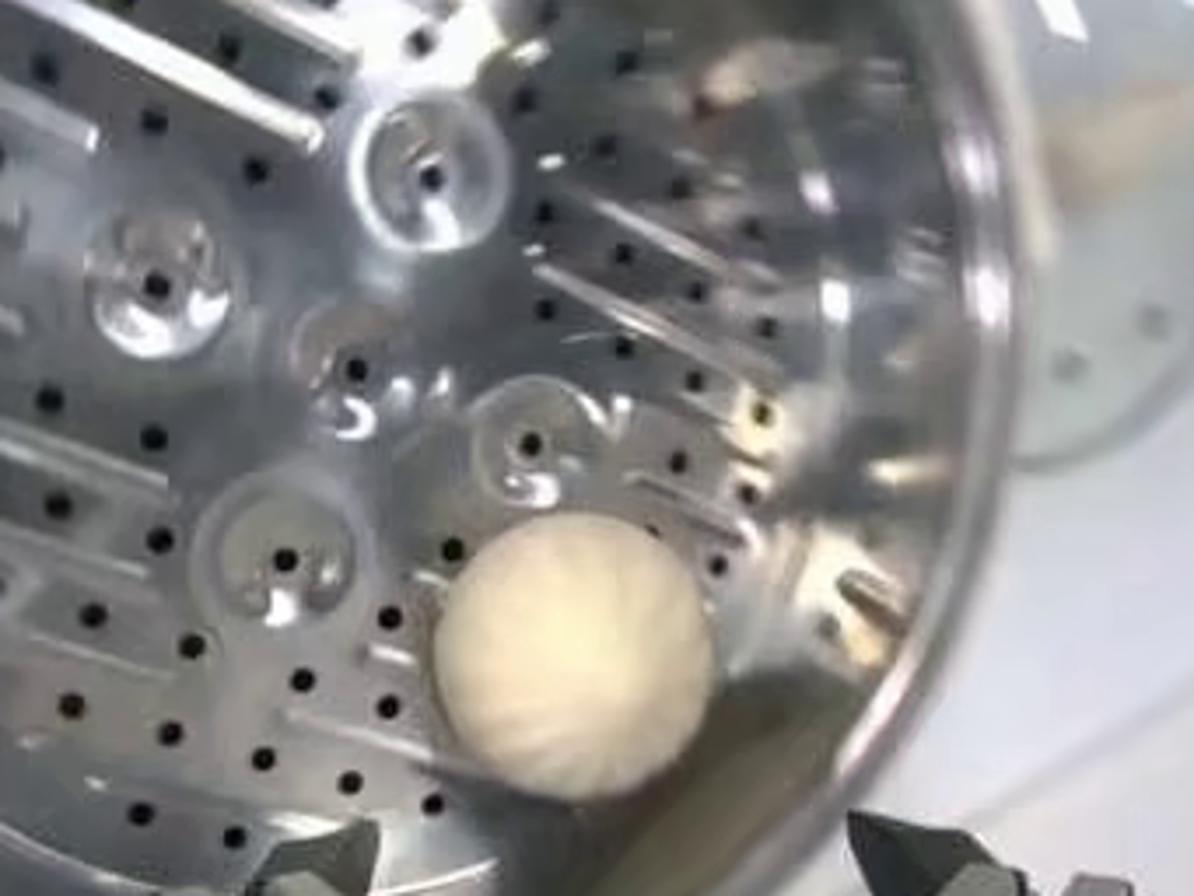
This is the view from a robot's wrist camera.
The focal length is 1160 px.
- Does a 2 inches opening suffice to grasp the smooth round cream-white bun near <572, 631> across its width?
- No.
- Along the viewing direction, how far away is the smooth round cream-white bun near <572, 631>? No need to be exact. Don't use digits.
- Eleven inches.
